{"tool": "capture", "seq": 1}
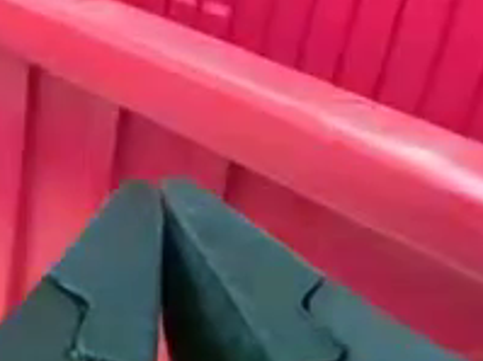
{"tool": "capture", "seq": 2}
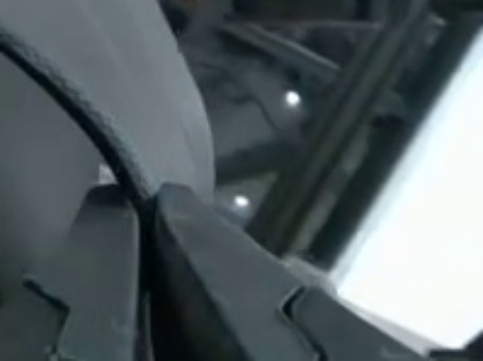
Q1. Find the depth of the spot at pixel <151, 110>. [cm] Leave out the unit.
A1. 11.7

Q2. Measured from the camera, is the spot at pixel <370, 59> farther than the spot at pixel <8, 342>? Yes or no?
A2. Yes.

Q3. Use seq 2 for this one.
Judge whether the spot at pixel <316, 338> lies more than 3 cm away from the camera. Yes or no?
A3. Yes.

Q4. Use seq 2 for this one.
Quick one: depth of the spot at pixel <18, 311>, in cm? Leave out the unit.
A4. 6.8

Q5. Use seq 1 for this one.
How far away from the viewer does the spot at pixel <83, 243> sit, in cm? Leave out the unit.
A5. 8.4

